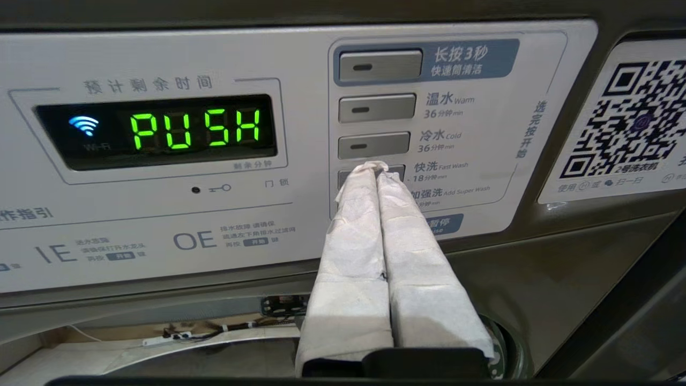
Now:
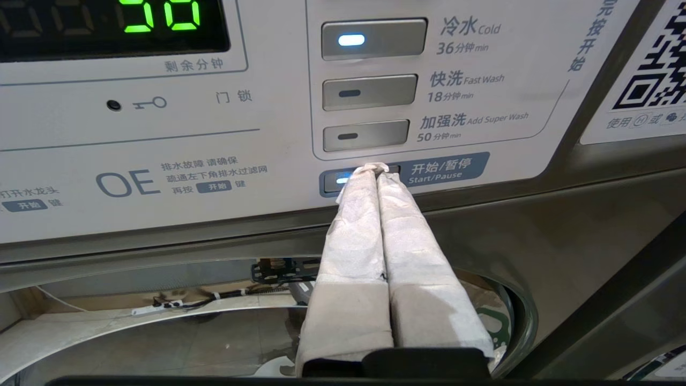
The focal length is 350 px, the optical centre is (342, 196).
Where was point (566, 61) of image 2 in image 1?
[512, 152]
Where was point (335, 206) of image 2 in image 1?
hidden
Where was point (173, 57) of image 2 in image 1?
[239, 160]
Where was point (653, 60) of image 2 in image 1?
[583, 145]
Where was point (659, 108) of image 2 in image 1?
[597, 177]
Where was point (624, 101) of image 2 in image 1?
[567, 172]
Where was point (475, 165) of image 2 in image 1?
[453, 223]
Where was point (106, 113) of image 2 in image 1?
[190, 195]
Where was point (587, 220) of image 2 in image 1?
[556, 263]
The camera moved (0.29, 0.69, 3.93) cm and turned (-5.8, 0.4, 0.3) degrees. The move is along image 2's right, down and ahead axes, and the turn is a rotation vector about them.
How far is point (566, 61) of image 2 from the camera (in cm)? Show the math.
Match in image 1: (512, 152)
Lens distortion: small
With the camera's turn undone = (512, 152) rotated by (5.8, -0.4, -0.3) degrees = (512, 115)
Shift in x = 512 − 566 = -54 px
Pixels from centre = 512 − 342 = 170 px
Depth = (focal length × move right − pixels from centre × move ahead) ÷ shift = (350 × 0.29 − 170 × 3.93) ÷ (-54) = (101.5 − 668.1) ÷ (-54) = -566.6 ÷ (-54) = 10.5 cm
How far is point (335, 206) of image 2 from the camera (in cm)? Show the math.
Match in image 1: hidden, so can't triangulate
Estimated depth ≈ 13.2 cm
